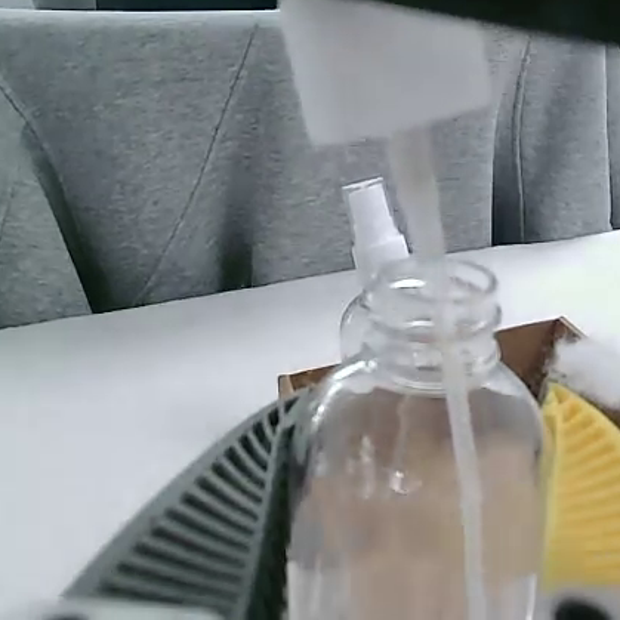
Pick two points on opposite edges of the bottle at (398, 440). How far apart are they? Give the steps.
True span ~ 3.9 cm
Endpoints: (300, 436), (542, 448)
Span in the image = sqrt((542 - 300)**2 + (448 - 436)**2) = 242 px
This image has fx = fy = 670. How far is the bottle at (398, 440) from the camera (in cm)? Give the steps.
Depth = focal length * true span / span in the image = 670 * 3.9 / 242 = 10.8 cm
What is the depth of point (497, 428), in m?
0.105
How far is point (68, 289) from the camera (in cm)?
48.1
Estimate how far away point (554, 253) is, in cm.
54.4
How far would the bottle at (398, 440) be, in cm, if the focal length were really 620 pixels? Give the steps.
Depth = focal length * true span / span in the image = 620 * 3.9 / 242 = 10.0 cm
